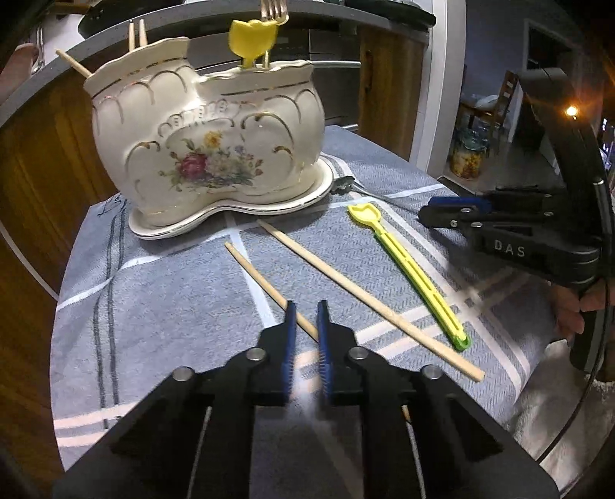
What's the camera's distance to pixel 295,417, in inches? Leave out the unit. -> 3.7
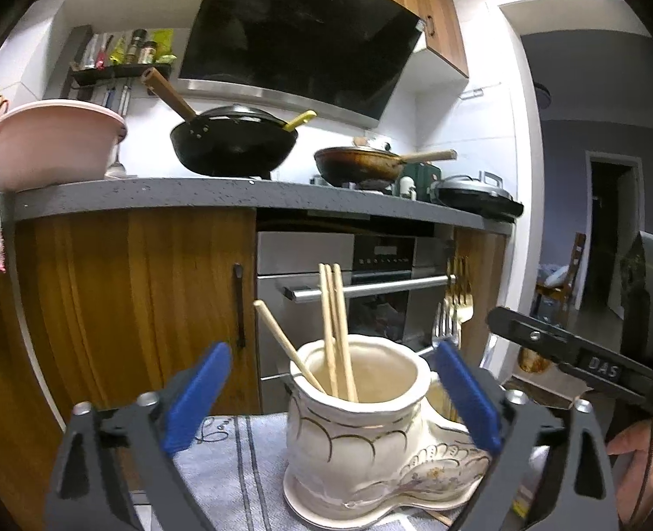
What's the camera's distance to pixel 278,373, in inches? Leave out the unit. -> 20.1
